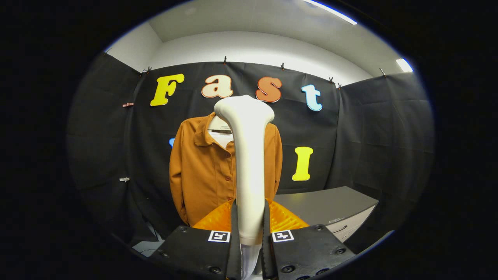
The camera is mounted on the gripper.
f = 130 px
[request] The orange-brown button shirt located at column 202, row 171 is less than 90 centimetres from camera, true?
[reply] Yep.
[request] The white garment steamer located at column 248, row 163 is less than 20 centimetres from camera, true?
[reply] Yep.
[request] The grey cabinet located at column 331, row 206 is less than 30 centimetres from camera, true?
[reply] Nope.
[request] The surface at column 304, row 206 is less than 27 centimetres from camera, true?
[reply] Nope.
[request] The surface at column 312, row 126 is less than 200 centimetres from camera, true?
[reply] Yep.
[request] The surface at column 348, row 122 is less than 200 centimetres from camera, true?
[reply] Yep.
